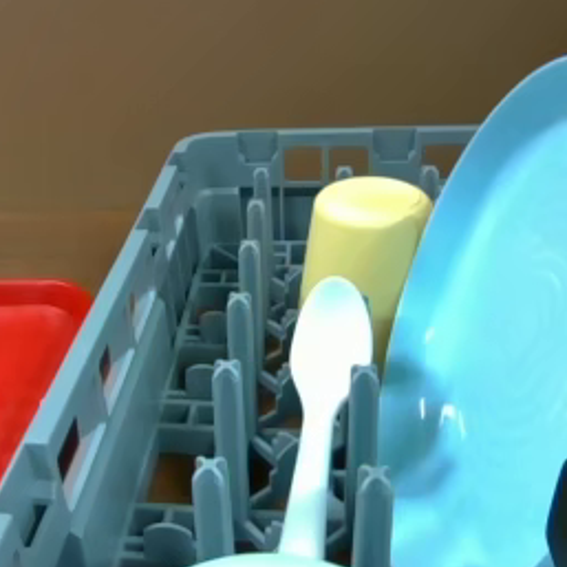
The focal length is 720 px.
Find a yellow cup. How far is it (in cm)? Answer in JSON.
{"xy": [369, 208], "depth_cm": 32.5}
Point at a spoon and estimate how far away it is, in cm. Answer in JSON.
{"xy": [334, 318], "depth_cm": 28.8}
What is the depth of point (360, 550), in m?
0.23
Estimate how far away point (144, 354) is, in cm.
33.4
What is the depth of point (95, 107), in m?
0.62
